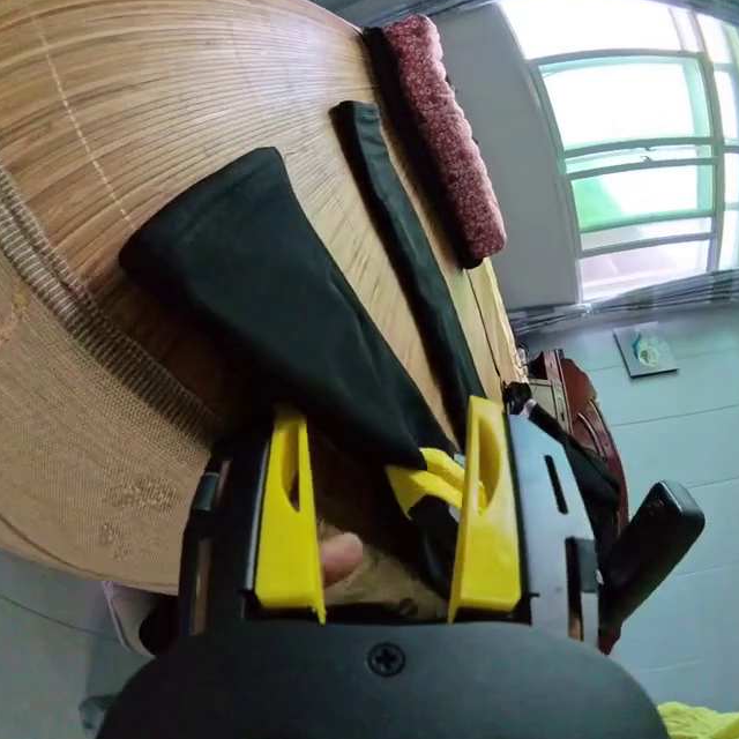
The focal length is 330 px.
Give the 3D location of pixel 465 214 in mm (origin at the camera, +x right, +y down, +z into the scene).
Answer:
(215, -360, 689)

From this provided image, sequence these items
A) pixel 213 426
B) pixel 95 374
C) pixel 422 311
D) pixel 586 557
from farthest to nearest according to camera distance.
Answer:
pixel 422 311, pixel 213 426, pixel 95 374, pixel 586 557

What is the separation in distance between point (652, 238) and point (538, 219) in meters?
1.12

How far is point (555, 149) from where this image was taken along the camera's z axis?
5.703ft

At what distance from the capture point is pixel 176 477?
0.13 m

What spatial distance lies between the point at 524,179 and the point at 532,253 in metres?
0.62

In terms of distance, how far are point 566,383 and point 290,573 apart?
110.63 inches

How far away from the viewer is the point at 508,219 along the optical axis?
7.235ft

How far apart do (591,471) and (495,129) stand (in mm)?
2106

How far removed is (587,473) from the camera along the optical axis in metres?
1.04

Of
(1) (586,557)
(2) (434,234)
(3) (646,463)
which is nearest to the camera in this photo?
(1) (586,557)

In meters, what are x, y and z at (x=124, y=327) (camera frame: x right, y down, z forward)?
(-0.095, -0.019, 0.107)

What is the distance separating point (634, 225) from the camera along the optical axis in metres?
2.02

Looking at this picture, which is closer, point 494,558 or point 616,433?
point 494,558

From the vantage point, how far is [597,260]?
7.679 feet

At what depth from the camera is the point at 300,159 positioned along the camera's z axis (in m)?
0.24

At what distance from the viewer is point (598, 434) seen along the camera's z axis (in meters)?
2.02

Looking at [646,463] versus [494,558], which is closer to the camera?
[494,558]

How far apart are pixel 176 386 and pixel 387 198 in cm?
34.2

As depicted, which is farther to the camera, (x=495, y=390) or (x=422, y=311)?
(x=495, y=390)

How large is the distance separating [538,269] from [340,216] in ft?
8.82

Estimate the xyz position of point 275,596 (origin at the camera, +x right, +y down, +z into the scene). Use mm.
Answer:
(-21, 47, 57)

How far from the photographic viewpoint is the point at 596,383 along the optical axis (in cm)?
234.8
